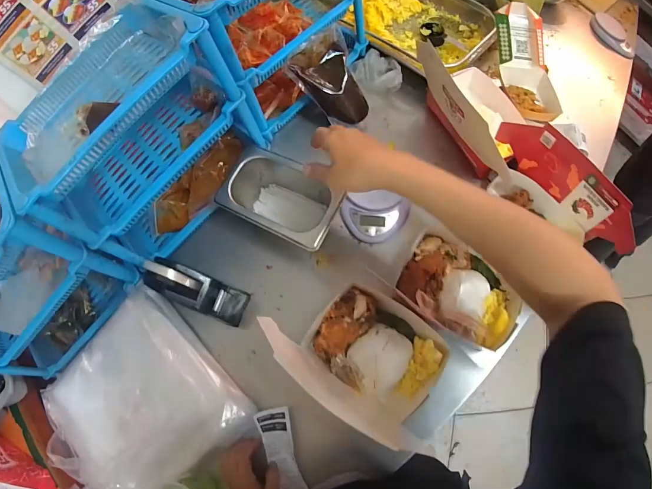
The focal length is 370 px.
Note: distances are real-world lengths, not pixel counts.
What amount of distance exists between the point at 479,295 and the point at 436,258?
85 mm

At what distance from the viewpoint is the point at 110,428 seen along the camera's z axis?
0.464m

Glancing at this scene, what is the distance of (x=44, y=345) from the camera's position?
1.827ft

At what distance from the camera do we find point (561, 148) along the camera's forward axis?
1.364 ft

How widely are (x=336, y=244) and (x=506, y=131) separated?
1.092ft

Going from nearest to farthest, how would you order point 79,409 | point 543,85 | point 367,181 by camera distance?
point 367,181
point 79,409
point 543,85

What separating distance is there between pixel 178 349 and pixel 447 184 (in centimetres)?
42.9

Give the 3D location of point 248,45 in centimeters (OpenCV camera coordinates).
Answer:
(-11.9, -34.3, 55.0)

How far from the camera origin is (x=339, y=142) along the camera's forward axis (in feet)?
1.227

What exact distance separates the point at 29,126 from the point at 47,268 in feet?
0.793

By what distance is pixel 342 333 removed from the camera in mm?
490

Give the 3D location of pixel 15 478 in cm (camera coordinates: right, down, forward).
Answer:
(-56.6, 46.7, 39.6)

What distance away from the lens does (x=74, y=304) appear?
579 millimetres

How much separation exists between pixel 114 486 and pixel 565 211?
0.826 m

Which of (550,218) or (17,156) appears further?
(550,218)

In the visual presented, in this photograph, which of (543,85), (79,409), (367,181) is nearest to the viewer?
(367,181)

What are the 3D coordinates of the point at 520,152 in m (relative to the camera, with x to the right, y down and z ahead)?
(0.309, -0.139, 0.498)

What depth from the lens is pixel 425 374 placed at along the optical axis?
481mm

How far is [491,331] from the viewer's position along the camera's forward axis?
0.481m

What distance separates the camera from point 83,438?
0.451 meters

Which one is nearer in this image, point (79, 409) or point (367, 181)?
point (367, 181)

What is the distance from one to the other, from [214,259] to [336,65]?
0.405 metres
